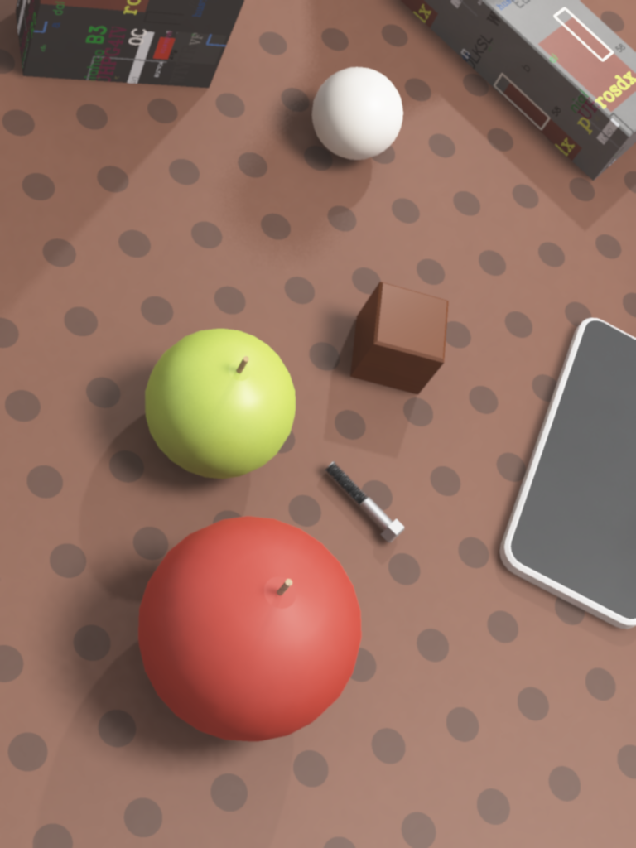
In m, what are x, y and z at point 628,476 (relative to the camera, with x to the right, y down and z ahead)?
(0.141, 0.024, 0.686)

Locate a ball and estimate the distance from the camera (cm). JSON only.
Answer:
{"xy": [357, 113], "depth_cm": 69.3}

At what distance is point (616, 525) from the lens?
0.672 meters

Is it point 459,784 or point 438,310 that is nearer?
point 459,784

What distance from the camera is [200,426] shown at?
1.915 feet

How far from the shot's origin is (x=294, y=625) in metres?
0.527

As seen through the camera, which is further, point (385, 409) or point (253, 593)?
point (385, 409)

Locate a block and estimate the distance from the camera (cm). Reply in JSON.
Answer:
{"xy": [399, 338], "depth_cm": 65.0}

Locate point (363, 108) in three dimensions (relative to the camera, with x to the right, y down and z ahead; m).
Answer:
(0.021, -0.145, 0.693)

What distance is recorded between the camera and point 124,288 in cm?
65.5

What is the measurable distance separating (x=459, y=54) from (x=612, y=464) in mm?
238

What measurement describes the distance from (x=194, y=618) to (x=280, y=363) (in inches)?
4.93

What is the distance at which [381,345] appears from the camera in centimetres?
64.6

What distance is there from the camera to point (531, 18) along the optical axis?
0.756 metres

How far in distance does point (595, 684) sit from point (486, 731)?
0.057 metres

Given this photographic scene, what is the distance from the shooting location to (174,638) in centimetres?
52.9

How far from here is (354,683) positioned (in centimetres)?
60.7

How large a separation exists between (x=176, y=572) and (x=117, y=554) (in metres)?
0.067

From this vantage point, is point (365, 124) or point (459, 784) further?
point (365, 124)
